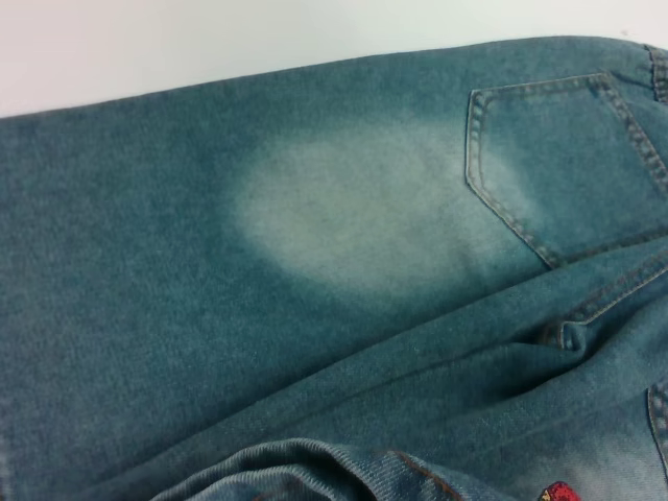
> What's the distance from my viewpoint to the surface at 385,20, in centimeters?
36.9 cm.
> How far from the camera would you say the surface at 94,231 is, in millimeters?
262 mm.
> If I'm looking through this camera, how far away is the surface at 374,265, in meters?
0.291 m.
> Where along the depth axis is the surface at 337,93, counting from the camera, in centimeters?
32.8 cm.
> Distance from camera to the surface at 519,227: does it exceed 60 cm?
No.
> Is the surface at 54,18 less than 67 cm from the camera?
Yes.
